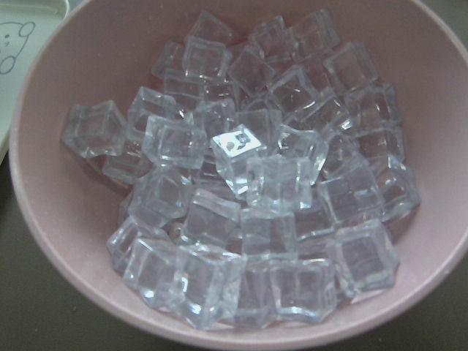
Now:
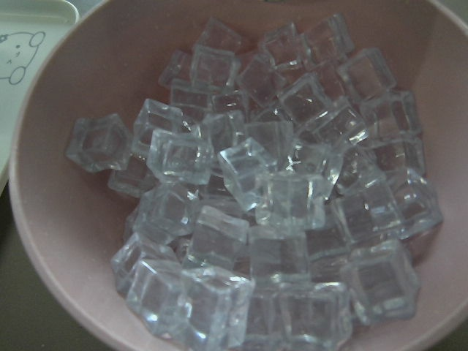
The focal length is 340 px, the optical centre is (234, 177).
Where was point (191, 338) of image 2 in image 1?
[187, 310]
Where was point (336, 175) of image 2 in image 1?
[321, 161]
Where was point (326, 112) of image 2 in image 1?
[313, 102]
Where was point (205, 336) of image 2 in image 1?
[200, 309]
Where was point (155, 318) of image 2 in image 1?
[151, 294]
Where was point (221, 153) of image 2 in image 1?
[214, 138]
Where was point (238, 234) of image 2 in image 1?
[231, 214]
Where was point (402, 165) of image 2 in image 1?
[383, 152]
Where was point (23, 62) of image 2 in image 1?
[12, 52]
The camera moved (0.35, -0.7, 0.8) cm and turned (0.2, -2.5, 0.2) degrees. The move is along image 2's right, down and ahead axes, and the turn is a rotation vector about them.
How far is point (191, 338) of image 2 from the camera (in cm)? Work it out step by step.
Same point in image 1: (187, 310)
Lens distortion: small
Corrected for the turn = (187, 310) rotated by (-0.2, 2.5, -0.2) degrees = (202, 311)
Shift in y = 311 - 338 = -27 px
Pixels from centre = 311 - 177 = 134 px
Depth = (focal length * move down - pixels from centre * move ahead) / shift = (340 * (-0.7) - 134 * 0.8) / (-27) = (-238 - 107.2) / (-27) = -345.2 / (-27) = 12.8 cm
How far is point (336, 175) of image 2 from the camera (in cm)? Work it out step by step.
Same point in image 1: (321, 161)
Lens distortion: small
Corrected for the turn = (321, 161) rotated by (-0.2, 2.5, -0.2) degrees = (337, 162)
Shift in y = 162 - 175 = -13 px
Pixels from centre = 162 - 177 = -15 px
Depth = (focal length * move down - pixels from centre * move ahead) / shift = (340 * (-0.7) - (-15) * 0.8) / (-13) = (-238 - (-12)) / (-13) = -226 / (-13) = 17.4 cm
